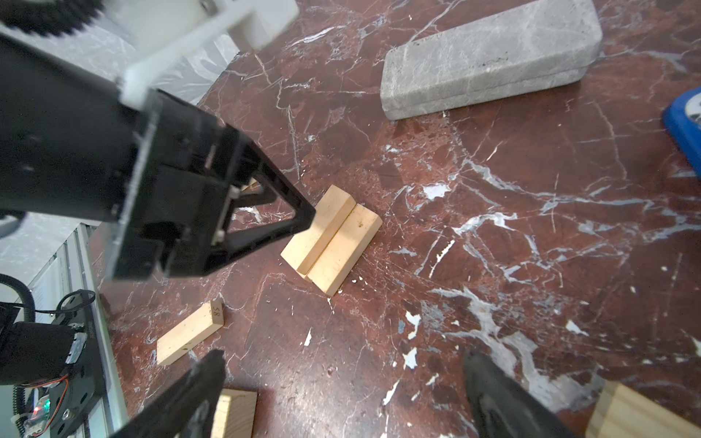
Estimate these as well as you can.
Q: Estimate depth: the pale wood block at (x=626, y=415).
A: about 11.1 cm
Q: Could you tell me the width of the stray pale block at (x=329, y=271)?
A: about 2.8 cm
Q: Estimate the camera's range to the stray pale block at (x=329, y=271).
A: about 20.6 cm
